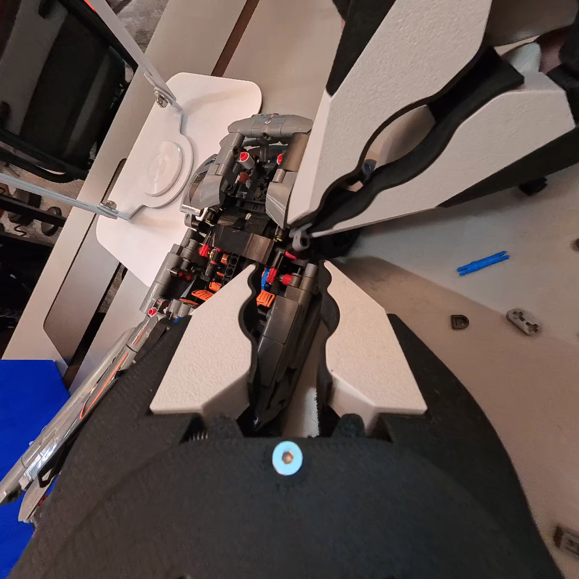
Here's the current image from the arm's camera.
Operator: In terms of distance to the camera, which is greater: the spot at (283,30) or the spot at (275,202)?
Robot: The spot at (283,30)
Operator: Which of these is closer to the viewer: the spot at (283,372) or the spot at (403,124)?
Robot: The spot at (283,372)
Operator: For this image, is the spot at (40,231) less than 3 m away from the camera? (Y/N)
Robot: Y
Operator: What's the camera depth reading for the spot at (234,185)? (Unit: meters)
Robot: 0.175 m
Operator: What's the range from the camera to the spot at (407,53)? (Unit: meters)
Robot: 0.066 m
